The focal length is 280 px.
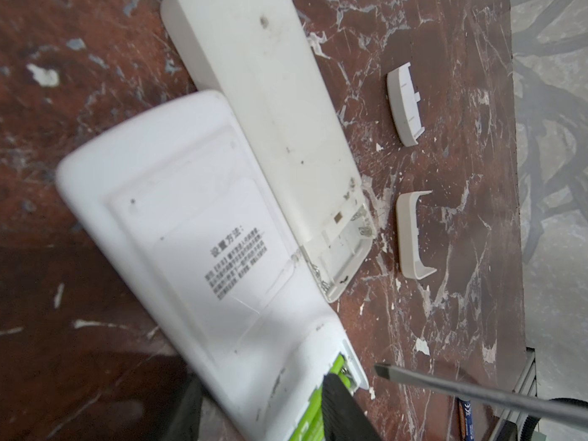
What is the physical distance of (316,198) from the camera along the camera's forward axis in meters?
0.117

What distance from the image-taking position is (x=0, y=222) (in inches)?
2.37

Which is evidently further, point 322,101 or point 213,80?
point 322,101

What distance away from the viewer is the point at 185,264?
0.253 ft

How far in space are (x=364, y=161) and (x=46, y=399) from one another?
0.173m

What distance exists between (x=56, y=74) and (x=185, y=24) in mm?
40

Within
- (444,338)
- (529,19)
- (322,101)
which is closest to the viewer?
(322,101)

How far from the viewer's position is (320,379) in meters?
0.113

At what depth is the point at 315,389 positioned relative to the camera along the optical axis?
111 mm

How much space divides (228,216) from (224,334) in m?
0.034

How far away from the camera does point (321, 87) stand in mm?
125

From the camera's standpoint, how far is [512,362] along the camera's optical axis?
1.445ft

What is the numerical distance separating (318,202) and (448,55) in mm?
264

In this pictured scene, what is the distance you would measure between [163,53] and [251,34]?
30mm

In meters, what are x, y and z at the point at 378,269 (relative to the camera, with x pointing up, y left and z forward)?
(-0.029, -0.052, 0.185)

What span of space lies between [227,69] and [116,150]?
4.5cm

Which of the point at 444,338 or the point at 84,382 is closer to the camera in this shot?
the point at 84,382

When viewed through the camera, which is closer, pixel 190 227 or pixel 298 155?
pixel 190 227

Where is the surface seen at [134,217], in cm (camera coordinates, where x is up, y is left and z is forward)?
(0.1, 4.1, 6.8)

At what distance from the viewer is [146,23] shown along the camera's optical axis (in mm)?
88

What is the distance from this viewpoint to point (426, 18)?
0.850ft

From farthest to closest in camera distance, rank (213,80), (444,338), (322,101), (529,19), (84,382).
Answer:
1. (529,19)
2. (444,338)
3. (322,101)
4. (213,80)
5. (84,382)

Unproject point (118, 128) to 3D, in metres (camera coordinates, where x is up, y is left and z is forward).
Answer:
(0.021, 0.044, 0.066)
